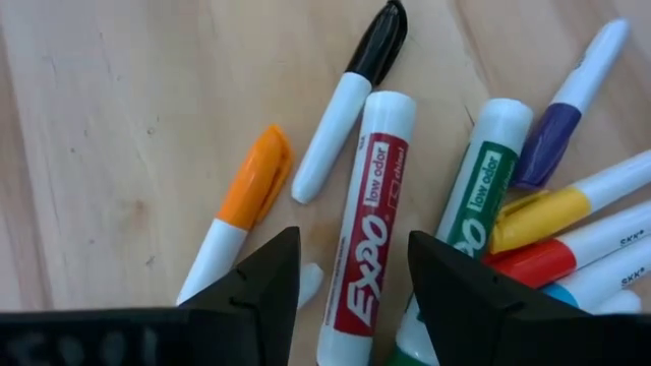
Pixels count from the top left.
If the yellow marker at (541, 214) were exchanged with the red marker at (390, 110), would the yellow marker at (541, 214) have to travel rightward in the camera's view?
no
Would shifting the yellow marker at (541, 214) a little to the left in the picture bring it closer to the red marker at (390, 110) there?
yes
If this image were a map with north pointing up, which of the red marker at (390, 110) or the yellow marker at (541, 214) would lie further north?
the red marker
Turn the image a quarter turn counterclockwise. Which of the yellow marker at (541, 214) or the red marker at (390, 110) would then be further left?
the red marker
